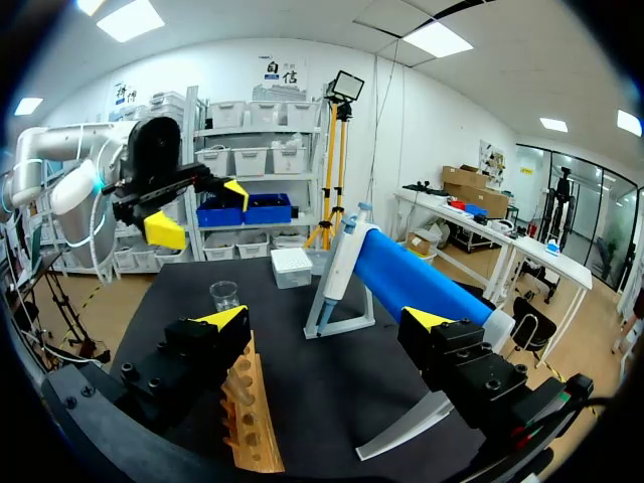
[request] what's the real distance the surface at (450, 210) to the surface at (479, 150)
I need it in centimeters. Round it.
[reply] 260 centimeters.
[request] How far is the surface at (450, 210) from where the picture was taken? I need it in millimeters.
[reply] 1713 millimeters.
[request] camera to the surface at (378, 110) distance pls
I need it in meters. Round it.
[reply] 2.28 meters.
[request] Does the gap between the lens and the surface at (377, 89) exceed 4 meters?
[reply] No.
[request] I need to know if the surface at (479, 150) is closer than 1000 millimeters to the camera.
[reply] No.
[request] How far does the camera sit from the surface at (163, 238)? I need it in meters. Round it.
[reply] 0.14 meters.
